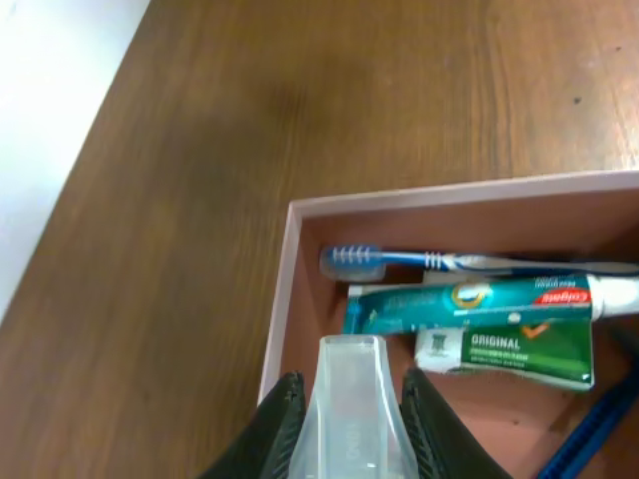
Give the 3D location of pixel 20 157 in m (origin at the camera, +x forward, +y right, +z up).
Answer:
(0.413, -0.269, 0.074)

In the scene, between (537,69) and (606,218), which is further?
(537,69)

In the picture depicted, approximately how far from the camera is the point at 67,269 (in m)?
0.391

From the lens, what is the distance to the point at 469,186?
0.644ft

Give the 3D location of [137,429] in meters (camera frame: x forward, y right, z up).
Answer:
(0.295, -0.119, -0.125)

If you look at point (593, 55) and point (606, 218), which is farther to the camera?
point (593, 55)

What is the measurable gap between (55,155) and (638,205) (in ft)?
1.596

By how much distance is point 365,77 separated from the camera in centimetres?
38.2

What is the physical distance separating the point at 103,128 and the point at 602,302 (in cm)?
48.4

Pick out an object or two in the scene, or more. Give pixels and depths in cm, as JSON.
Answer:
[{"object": "blue toothbrush", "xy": [465, 260], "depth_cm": 24.2}, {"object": "teal toothpaste tube", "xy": [490, 302], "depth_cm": 20.6}, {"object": "green pack marked ORIGINAL", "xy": [503, 353], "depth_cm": 21.1}]

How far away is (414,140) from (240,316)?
185 mm

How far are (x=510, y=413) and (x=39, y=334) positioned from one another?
35.6 centimetres

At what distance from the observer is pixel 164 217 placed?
382 mm

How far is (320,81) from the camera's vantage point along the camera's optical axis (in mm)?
400

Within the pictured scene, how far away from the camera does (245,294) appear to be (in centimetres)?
31.7

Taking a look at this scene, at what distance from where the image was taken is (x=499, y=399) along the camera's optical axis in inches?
8.83

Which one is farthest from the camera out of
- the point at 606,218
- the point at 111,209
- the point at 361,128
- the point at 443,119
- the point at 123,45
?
the point at 123,45

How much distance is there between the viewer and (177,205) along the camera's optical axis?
38.4cm
